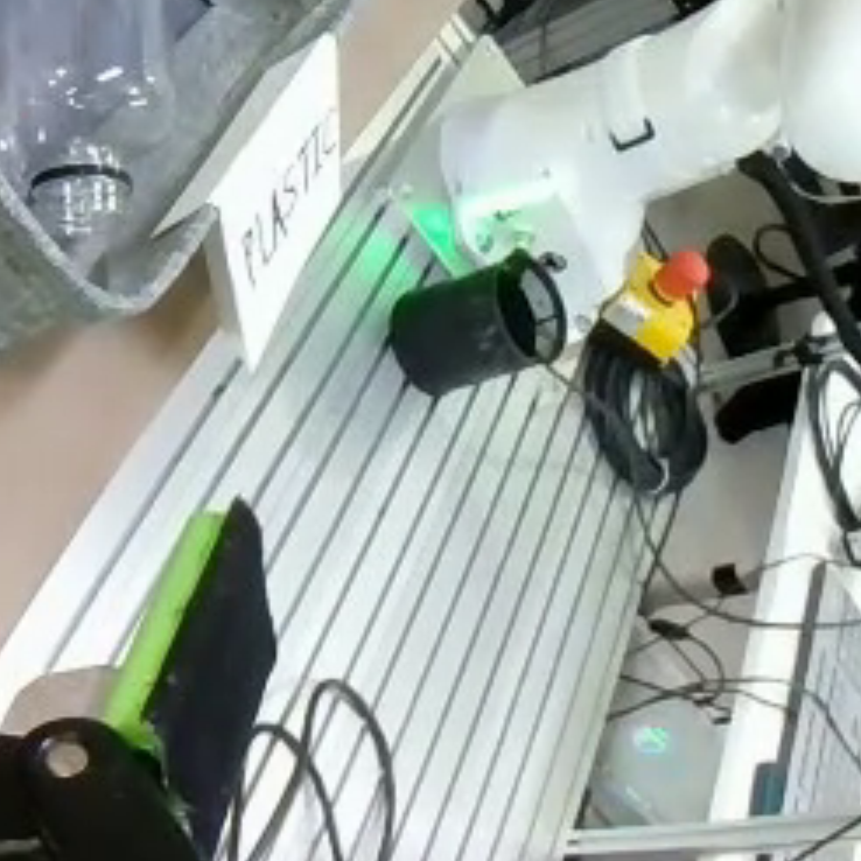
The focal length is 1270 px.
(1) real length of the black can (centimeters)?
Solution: 12.5 centimeters
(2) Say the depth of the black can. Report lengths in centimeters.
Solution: 89.8 centimeters
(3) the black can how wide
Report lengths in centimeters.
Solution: 7.5 centimeters
